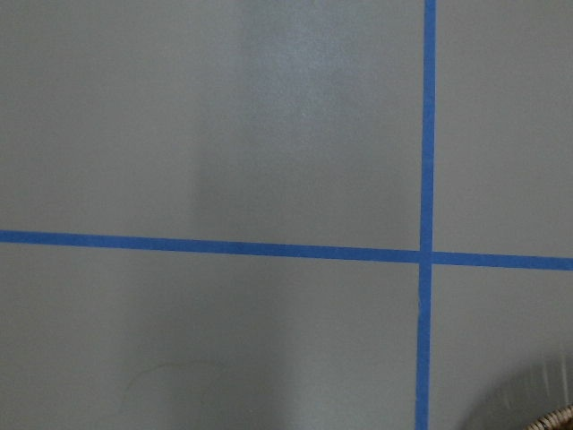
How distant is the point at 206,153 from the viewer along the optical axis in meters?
0.34

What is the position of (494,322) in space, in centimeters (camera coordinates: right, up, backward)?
(16.3, -8.5, -32.4)

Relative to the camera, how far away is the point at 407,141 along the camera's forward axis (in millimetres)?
342

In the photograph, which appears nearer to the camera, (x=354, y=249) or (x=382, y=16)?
(x=354, y=249)

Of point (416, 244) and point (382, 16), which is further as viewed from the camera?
point (382, 16)

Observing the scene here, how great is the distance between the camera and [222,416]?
31.9cm

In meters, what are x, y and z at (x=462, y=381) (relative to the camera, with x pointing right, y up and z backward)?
(0.136, -0.130, -0.319)

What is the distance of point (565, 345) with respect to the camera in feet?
1.06

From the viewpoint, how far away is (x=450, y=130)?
343 mm

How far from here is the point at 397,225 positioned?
334 millimetres

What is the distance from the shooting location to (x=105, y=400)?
0.32 meters

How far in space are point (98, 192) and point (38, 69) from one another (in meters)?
0.12

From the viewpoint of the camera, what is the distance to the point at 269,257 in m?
0.33

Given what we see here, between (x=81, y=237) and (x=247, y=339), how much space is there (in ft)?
0.52

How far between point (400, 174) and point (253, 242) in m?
0.13

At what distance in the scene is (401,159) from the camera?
13.39 inches

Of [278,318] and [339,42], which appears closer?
[278,318]

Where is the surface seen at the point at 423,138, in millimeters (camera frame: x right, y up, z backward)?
(114, 62, -342)

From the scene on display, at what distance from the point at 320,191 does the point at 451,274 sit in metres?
0.12

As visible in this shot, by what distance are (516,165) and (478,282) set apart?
4.01 inches

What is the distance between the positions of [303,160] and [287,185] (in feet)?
0.08
